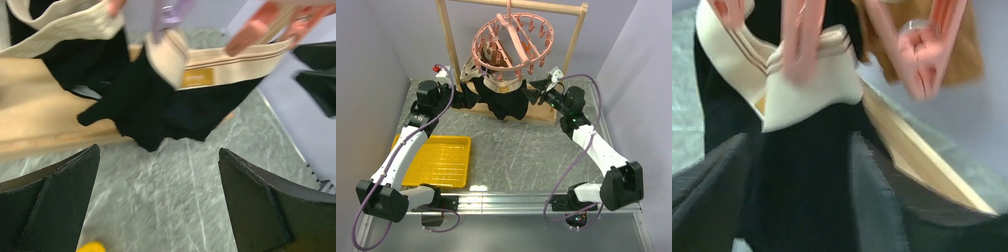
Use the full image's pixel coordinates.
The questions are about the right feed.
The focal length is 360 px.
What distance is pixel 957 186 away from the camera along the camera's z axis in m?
0.49

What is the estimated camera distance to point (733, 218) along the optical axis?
12.1cm

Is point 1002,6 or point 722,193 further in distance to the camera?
point 1002,6

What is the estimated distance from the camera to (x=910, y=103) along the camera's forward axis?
63.4 centimetres

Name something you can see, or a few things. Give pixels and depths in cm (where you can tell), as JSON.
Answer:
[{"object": "pink peg", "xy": [804, 6], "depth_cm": 14.2}, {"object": "black fabric", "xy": [800, 146]}, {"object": "waistband", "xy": [813, 90], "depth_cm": 17.5}]

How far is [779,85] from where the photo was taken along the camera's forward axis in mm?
175

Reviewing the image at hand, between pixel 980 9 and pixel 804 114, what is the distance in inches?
15.34

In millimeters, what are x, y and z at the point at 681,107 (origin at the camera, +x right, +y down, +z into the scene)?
(-268, -31, 586)

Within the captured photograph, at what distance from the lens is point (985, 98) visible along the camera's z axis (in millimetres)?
532

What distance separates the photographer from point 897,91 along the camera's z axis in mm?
640

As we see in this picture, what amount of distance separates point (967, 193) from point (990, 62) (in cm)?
17.9

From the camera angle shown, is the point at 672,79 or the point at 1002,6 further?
the point at 672,79

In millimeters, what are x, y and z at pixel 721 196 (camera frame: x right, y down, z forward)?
(-35, 21, 105)

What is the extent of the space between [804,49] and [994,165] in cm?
49.4

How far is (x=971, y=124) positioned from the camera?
56.9 cm

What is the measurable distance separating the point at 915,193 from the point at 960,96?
501 mm

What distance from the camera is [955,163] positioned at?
0.57 meters

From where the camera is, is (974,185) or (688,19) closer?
(974,185)
